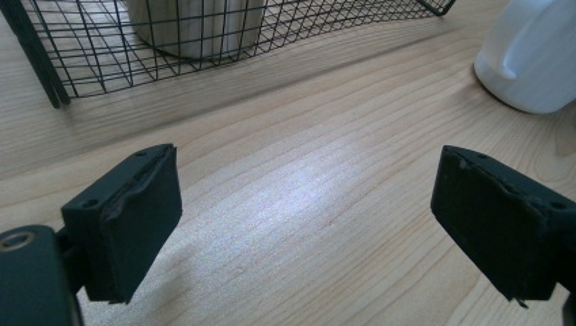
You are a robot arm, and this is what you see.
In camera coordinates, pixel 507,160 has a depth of 20.9 centimeters.
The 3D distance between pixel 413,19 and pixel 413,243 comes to 25.4 centimeters.
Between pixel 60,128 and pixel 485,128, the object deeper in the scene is pixel 485,128.
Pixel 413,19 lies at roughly 30.6 centimeters from the camera.
